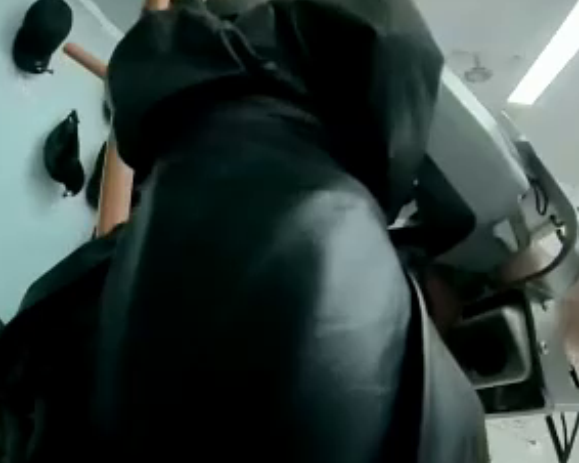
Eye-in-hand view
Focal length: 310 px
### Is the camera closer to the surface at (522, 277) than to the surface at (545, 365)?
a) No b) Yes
a) No

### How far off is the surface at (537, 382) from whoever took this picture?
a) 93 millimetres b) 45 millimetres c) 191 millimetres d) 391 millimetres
a) 93 millimetres

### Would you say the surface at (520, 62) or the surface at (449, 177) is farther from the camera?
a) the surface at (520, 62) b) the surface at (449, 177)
a) the surface at (520, 62)

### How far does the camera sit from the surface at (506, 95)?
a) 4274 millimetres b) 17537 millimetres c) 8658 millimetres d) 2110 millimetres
d) 2110 millimetres

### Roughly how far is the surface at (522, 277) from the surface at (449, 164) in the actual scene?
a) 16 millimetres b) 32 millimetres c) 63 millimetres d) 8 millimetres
c) 63 millimetres

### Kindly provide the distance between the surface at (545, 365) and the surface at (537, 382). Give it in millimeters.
8 millimetres.

